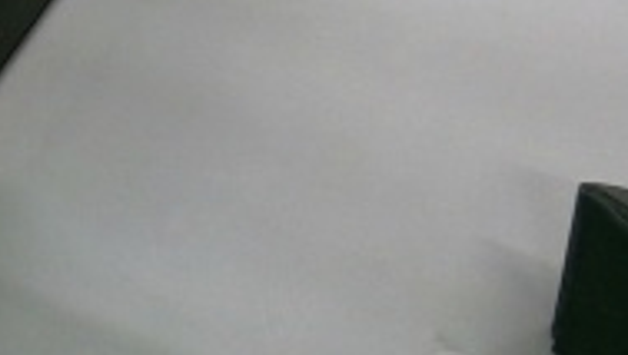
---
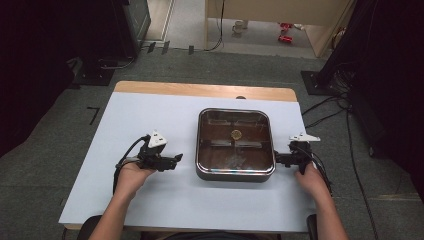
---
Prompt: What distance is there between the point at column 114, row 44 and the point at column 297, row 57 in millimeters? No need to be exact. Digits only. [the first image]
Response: 40

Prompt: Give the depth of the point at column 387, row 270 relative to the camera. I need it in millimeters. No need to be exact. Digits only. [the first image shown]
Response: 135

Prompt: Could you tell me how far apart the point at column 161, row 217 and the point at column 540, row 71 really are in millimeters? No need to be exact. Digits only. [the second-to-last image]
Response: 86

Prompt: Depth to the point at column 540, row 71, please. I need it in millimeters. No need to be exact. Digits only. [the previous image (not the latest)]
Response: 161

